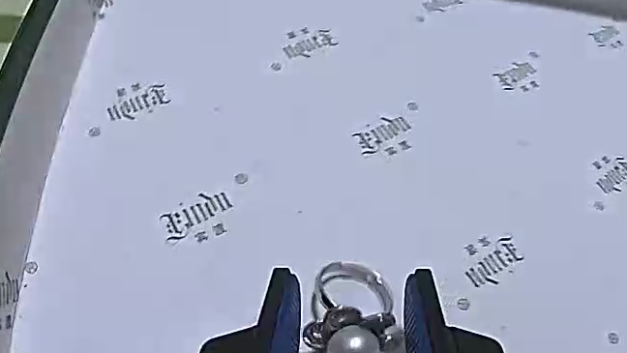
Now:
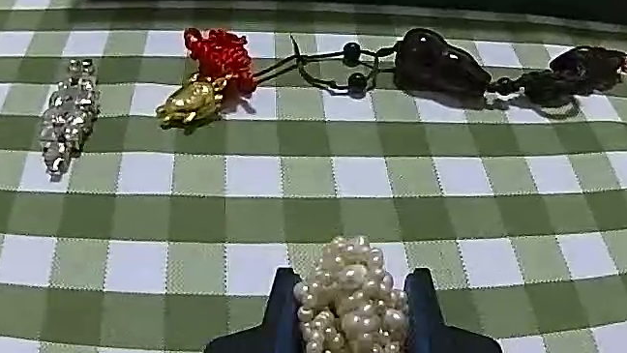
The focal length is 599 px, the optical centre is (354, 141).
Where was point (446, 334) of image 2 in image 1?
on the gripper
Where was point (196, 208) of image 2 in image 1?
out of view
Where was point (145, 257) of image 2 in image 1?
out of view
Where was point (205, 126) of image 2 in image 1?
out of view
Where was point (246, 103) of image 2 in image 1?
out of view
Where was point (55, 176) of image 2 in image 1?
out of view
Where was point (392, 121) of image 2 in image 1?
out of view
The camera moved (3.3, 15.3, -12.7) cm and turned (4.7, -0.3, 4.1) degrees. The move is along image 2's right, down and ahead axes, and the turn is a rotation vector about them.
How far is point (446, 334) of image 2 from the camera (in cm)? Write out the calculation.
Same point in image 1: it moves with the camera, so can't triangulate
Estimated depth ≈ 9.7 cm
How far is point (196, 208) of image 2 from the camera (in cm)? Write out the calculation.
Same point in image 1: out of view, so can't triangulate
Estimated depth ≈ 14.5 cm
